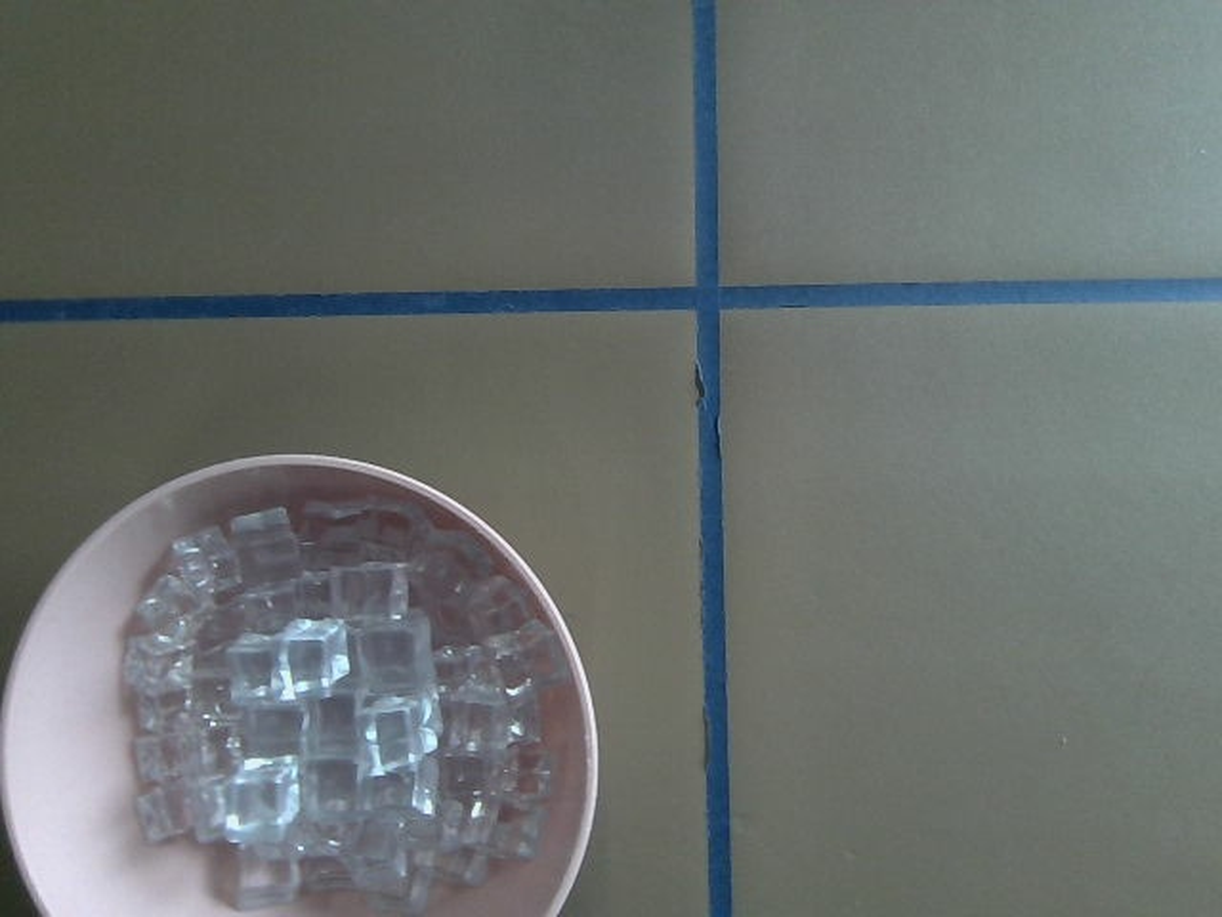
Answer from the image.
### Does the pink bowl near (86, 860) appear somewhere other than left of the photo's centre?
no

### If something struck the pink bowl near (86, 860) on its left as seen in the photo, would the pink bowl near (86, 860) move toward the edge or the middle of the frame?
the middle

